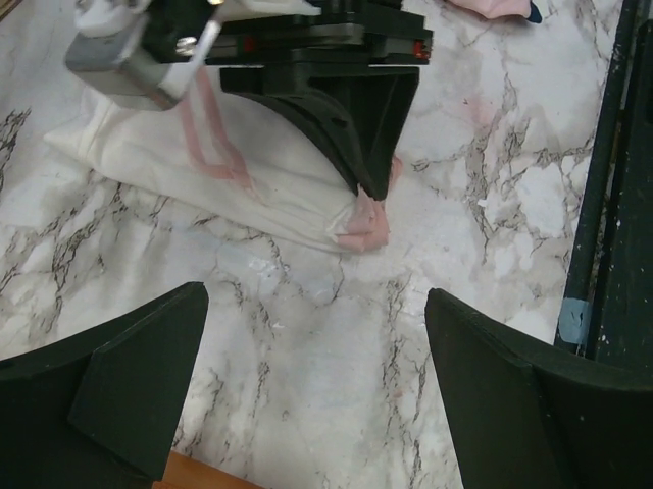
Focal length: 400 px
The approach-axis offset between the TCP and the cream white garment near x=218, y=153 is 138 mm.
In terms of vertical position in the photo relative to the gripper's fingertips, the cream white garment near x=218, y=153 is further up.
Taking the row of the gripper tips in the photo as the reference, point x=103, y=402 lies below it.
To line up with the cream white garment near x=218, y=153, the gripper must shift left.
